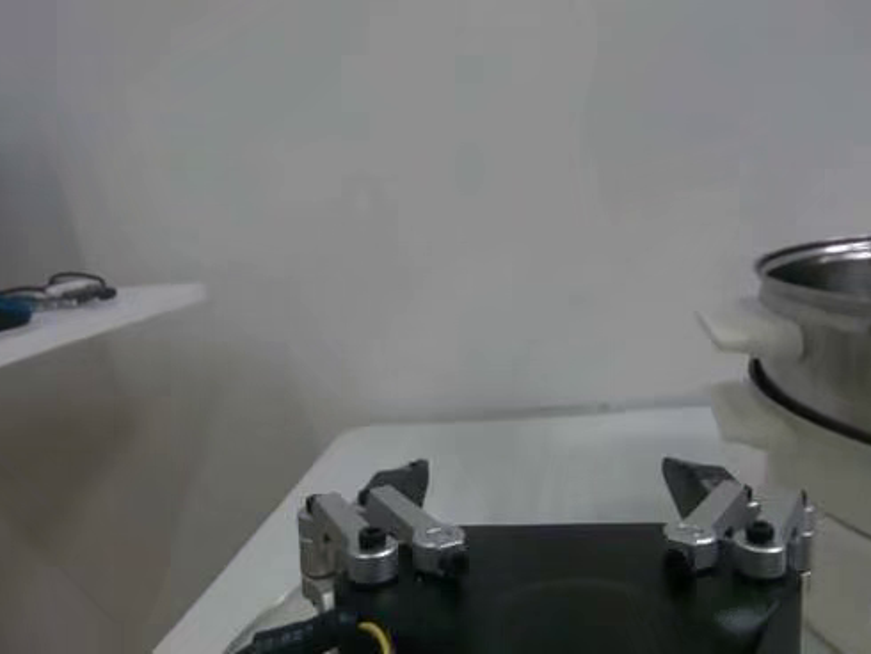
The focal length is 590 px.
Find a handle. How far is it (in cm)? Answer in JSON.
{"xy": [747, 329], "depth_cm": 33.0}
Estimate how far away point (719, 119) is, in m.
0.65
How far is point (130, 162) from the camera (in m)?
0.72
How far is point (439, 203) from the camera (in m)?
0.70
